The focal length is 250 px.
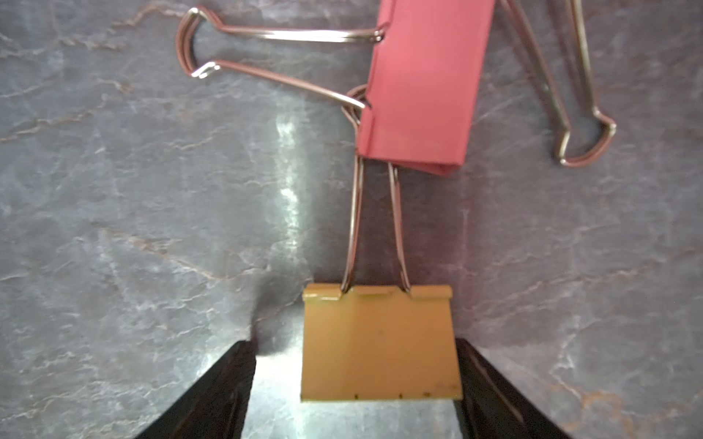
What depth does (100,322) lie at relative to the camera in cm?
10.0

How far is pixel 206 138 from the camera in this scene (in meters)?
0.090

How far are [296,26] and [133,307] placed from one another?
0.389ft

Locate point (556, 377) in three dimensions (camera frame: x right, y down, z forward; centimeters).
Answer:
(8.8, 6.4, 10.4)

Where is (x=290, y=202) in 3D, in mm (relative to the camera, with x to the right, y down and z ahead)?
(-21, -5, 93)

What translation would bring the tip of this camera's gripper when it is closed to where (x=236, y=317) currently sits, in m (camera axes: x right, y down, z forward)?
(-0.045, -0.012, 0.005)

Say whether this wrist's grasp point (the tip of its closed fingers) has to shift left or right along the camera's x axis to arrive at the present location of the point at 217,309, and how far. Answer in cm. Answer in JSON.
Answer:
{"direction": "left", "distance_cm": 5.3}

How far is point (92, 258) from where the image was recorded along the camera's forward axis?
0.096 metres

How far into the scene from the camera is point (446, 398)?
7.6 cm

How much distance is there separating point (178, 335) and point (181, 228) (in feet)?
0.138

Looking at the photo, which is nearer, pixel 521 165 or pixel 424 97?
pixel 424 97

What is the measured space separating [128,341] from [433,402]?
0.130m

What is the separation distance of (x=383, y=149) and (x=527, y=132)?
58 mm

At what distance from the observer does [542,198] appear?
93 millimetres

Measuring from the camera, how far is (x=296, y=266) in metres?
0.097

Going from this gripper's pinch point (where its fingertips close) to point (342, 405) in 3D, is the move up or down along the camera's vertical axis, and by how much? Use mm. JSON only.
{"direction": "down", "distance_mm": 25}

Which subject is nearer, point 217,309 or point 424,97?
point 424,97

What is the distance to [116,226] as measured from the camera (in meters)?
0.095

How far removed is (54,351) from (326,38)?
159 millimetres

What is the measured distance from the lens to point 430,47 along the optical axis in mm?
68

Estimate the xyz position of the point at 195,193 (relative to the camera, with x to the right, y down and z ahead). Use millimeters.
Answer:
(-57, -8, 93)

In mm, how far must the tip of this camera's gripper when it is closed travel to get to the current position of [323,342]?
19

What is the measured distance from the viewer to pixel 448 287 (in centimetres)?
8.4

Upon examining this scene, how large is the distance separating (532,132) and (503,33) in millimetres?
34
